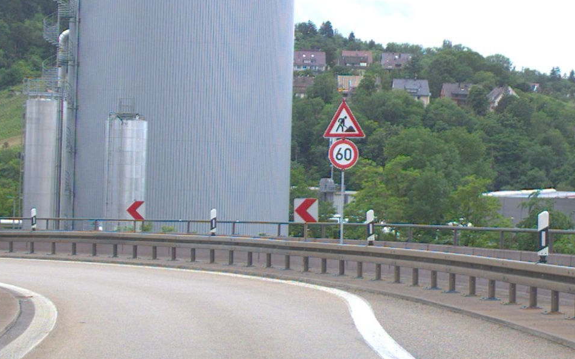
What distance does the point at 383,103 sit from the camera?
40935 millimetres

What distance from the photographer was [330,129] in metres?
40.8

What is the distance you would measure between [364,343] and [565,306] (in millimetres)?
6724

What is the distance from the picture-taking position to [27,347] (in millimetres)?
21524

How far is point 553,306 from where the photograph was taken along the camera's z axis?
27472 millimetres

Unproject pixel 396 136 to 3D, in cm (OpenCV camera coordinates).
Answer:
(217, -86, 4073)

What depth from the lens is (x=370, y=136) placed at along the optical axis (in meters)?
40.8

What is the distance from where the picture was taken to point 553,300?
2748 centimetres

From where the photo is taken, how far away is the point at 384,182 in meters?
40.8

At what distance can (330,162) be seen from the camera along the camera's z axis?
4081 centimetres

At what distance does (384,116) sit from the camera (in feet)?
134

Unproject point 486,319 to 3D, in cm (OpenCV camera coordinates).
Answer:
(261, 182, 2690)

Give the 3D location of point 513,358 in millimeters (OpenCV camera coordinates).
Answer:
(2222, 1754, 20140)
